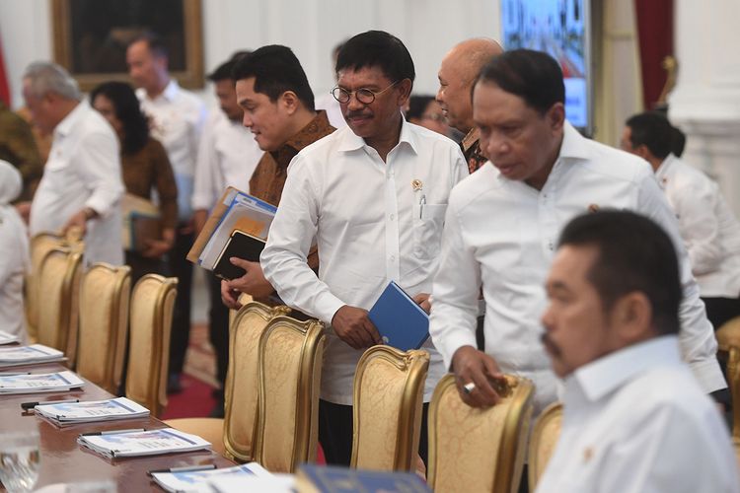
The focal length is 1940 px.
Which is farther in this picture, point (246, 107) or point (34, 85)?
point (34, 85)

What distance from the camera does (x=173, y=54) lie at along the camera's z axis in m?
16.2

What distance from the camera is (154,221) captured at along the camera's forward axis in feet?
34.0

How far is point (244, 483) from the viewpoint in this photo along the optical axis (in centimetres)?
359

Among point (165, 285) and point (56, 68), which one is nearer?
point (165, 285)

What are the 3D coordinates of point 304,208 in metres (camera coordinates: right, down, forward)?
(-0.18, -0.10, 5.28)

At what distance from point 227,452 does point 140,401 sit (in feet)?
3.07

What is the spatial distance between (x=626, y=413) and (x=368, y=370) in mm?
2122

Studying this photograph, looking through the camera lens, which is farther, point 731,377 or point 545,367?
point 731,377

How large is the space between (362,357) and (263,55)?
4.53 feet

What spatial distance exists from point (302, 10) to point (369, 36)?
10.5 meters

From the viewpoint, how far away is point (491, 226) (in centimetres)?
401

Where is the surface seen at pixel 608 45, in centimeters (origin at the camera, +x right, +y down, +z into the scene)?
(160, -135, 1300)

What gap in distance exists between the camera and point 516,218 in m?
3.96

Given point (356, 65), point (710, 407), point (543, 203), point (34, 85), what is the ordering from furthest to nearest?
point (34, 85), point (356, 65), point (543, 203), point (710, 407)

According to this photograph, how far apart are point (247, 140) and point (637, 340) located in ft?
24.7

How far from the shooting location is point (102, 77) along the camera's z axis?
53.0 feet

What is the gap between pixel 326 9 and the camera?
15.4 metres

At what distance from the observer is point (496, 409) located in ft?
12.8

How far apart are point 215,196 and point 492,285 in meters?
6.60

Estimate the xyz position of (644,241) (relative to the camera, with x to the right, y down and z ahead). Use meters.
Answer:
(0.38, -0.01, 2.67)

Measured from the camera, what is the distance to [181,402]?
10.4 meters

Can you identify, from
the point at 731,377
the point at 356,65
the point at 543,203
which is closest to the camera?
the point at 543,203
